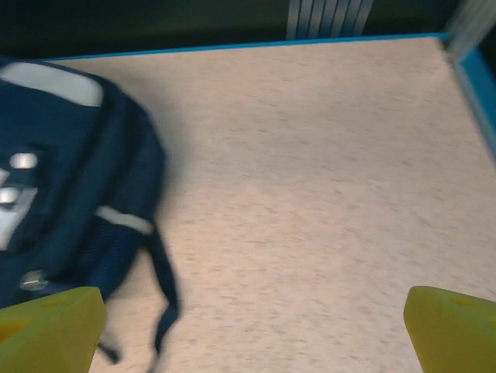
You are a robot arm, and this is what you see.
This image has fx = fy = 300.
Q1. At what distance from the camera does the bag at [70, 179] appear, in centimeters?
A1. Close to 27.8 cm.

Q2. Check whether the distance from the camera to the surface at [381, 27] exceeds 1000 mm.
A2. no

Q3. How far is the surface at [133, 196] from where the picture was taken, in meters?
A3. Somewhere near 0.308 m.

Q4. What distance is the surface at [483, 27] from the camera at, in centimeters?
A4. Somewhere near 45.4 cm.

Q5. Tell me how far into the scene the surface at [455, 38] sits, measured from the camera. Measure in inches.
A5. About 19.0 in from the camera.

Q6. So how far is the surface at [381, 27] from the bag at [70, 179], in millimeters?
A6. It comes to 505 mm.

